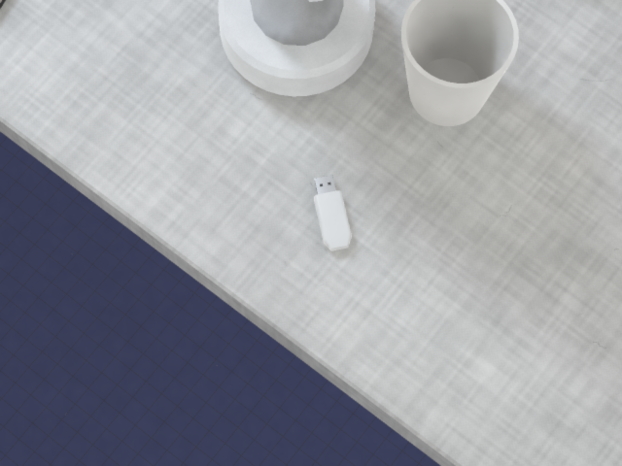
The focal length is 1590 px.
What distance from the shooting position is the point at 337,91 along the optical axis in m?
1.04

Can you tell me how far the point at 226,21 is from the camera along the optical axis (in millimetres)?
1016

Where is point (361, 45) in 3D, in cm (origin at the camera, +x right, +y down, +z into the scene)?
(3.2, -12.0, 101.4)

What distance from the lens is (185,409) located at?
6.162 feet

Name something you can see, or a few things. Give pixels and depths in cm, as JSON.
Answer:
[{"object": "cup", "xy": [456, 55], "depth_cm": 103.9}]

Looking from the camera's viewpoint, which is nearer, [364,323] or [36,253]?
[364,323]

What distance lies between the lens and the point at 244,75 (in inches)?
40.65

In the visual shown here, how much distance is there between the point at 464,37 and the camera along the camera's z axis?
3.342 feet

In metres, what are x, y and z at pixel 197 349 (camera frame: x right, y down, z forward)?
(-0.135, 0.140, 1.902)

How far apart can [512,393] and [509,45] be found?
0.21m

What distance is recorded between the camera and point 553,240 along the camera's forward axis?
1.01 m

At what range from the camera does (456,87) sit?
0.95 meters

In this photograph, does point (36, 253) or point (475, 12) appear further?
point (36, 253)

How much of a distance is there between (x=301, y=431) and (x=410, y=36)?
0.96 meters

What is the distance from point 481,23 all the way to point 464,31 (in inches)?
0.73

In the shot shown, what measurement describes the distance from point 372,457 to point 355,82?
0.90 metres

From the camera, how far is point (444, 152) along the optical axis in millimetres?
1025

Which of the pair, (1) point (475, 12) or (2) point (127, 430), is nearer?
(1) point (475, 12)
